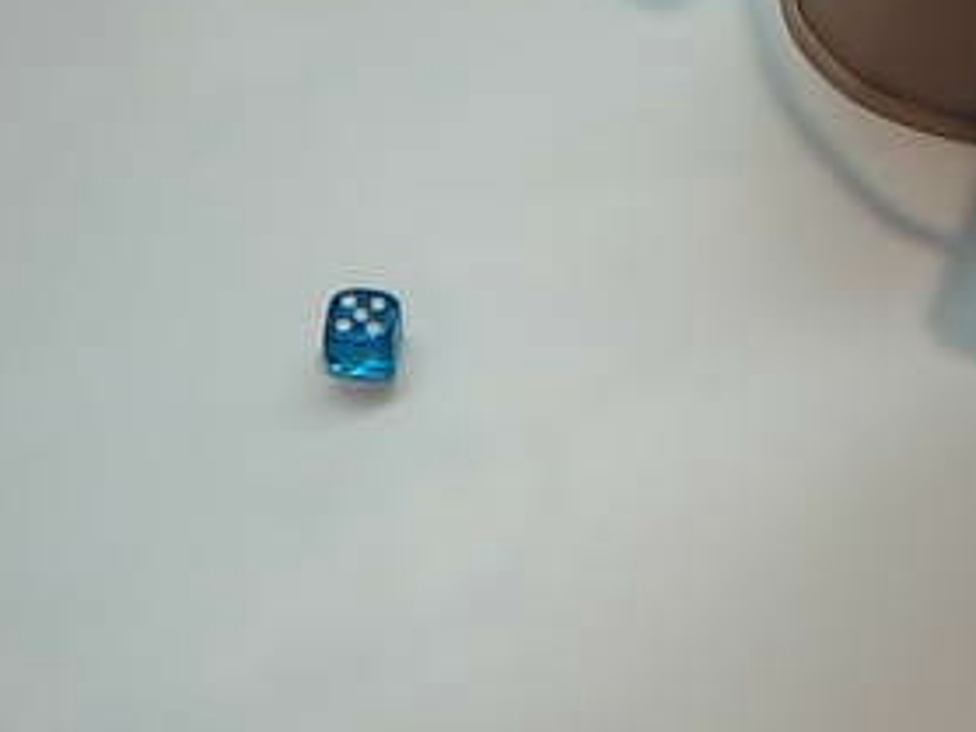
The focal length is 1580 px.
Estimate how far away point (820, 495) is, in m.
0.257
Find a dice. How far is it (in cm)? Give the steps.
Position in the image: (365, 313)
Opposite edges: (362, 288), (362, 380)
Apparent size = 380 − 288 = 92 px
Real size ≈ 1.5 cm
Depth = focal length × real size ÷ apparent size = 1580 × 1.5 ÷ 92 = 25.8 cm
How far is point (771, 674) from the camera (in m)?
0.240
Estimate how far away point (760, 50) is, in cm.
31.0
